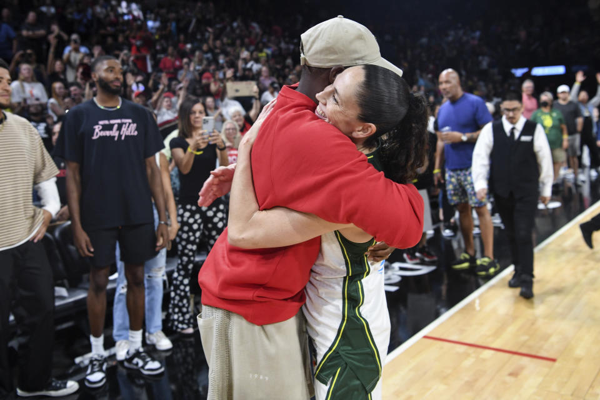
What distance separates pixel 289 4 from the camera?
1883cm

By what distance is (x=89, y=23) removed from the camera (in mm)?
10648

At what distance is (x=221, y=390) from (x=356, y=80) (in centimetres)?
91

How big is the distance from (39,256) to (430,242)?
15.5 ft

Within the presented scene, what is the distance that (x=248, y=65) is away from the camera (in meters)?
11.5

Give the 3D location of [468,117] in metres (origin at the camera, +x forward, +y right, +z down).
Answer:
(5.32, 1.69, -0.83)

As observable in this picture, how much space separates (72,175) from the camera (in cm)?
330

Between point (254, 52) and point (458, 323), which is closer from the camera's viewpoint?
point (458, 323)

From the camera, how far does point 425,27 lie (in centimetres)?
2023

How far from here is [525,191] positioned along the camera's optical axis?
443cm

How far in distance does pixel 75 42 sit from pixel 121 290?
6533mm

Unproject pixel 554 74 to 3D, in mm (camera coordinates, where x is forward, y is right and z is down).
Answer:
(18766, 8986, -4455)

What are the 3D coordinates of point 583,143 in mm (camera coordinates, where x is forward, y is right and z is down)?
(10945, 5847, -1167)

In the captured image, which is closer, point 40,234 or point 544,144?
point 40,234

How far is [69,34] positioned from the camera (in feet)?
33.6

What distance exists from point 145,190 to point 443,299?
2673mm

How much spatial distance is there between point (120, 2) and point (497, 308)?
412 inches

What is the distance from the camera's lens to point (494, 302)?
4426mm

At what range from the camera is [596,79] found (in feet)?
58.3

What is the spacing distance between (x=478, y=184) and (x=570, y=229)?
286 cm

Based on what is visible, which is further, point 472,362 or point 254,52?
point 254,52

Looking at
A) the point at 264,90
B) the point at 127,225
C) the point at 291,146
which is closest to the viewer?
the point at 291,146

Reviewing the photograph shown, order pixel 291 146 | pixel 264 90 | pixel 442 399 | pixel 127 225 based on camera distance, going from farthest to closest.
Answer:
pixel 264 90 → pixel 127 225 → pixel 442 399 → pixel 291 146
